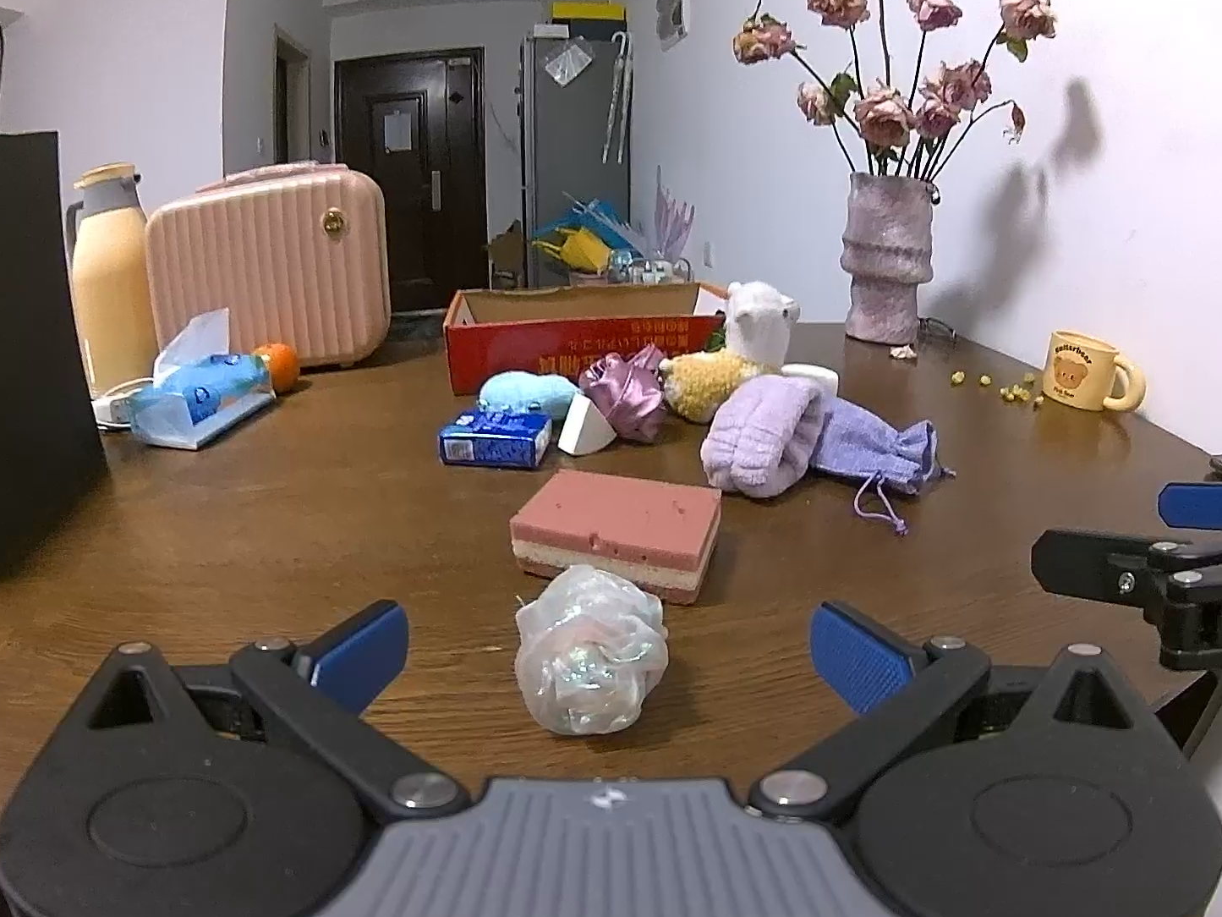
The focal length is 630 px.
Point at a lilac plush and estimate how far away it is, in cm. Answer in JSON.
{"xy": [763, 437], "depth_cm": 39.7}
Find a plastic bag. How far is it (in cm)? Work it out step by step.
Pixel: (594, 635)
Opposite edges: (518, 650), (667, 650)
Apparent size = 667 - 518 = 149 px
True size ≈ 5.2 cm
Depth = focal length * true size / apparent size = 630 * 5.2 / 149 = 22.0 cm
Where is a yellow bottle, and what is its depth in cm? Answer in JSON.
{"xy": [109, 281], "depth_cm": 58.8}
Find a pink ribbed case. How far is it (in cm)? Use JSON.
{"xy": [287, 246], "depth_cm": 62.9}
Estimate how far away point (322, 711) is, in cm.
7.2
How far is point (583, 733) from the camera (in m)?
0.218
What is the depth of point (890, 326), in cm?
81.3
